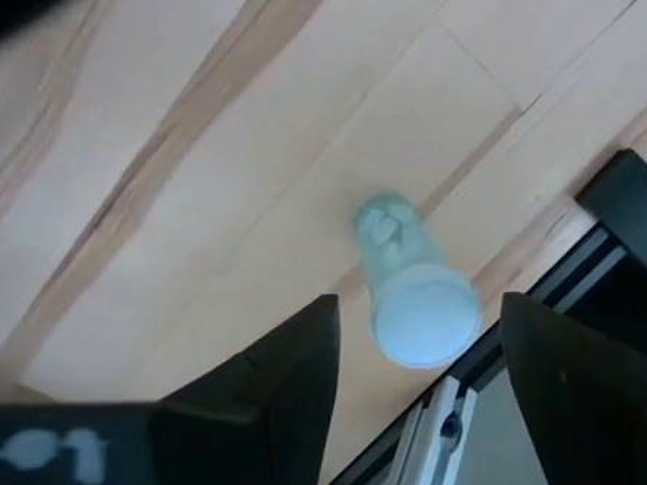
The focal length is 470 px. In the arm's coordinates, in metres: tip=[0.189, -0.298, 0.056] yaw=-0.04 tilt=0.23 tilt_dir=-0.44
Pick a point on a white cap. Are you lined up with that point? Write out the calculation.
White cap: pixel (427, 306)
Going straight down, the gripper lands at: (408, 279)
Error right in the image ≈ 0.003 m
Error up in the image ≈ -0.005 m
Image right, in the arm's axes = (cos(yaw), sin(yaw)) = (cos(-0.04), sin(-0.04)) = (0.999, -0.040)
Image up, in the arm's axes = (-sin(yaw), cos(yaw)) = (0.040, 0.999)
Move = error right × image right + error up × image up = 0.003 × (0.999, -0.040) + (-0.005) × (0.040, 0.999) = (0.003, -0.005) m
Goal = tip + move = (0.189, -0.298) + (0.003, -0.005) = (0.192, -0.303) m
Distance to move = √(0.003² + (-0.005)²) = 0.006 m
Lined up (within 0.02 m)? 0.006 < 0.02, so yes
